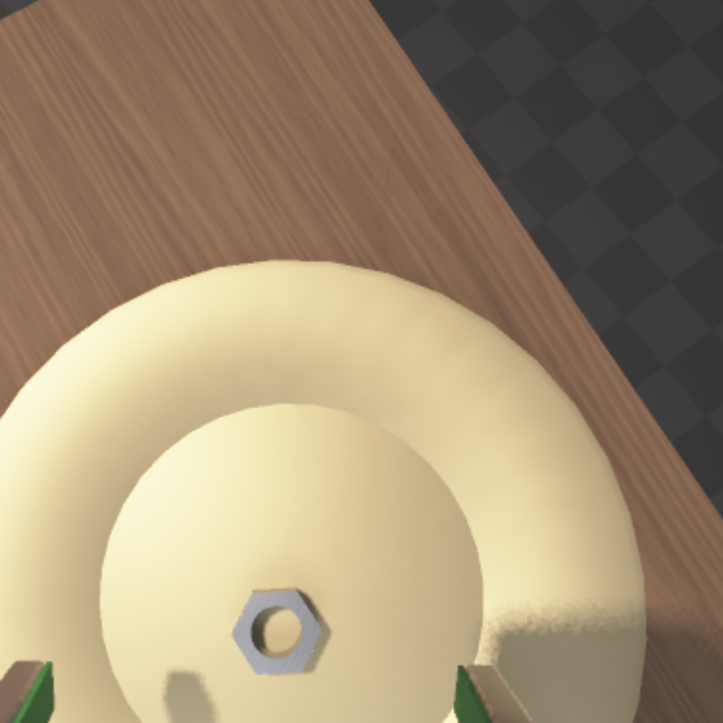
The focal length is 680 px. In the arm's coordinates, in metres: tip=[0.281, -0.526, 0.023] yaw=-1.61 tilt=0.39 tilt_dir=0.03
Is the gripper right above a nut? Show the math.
Nut: at (268, 656)
Going straight down, the gripper lands at: (262, 634)
Error right in the picture ≈ 0.002 m
Error up in the picture ≈ -0.006 m
Picture right, in the arm's axes = (cos(yaw), sin(yaw)) = (cos(-1.61), sin(-1.61)) = (-0.039, -0.999)
Picture up, in the arm's axes = (-sin(yaw), cos(yaw)) = (0.999, -0.039)
Move = error right × picture right + error up × picture up = 0.002 × (-0.039, -0.999) + (-0.006) × (0.999, -0.039) = (-0.006, -0.002) m
Goal = tip + move = (0.281, -0.526) + (-0.006, -0.002) = (0.275, -0.528) m
Distance to move = √((-0.006)² + (-0.002)²) = 0.006 m
Lined up (within 0.02 m)? 0.006 < 0.02, so yes
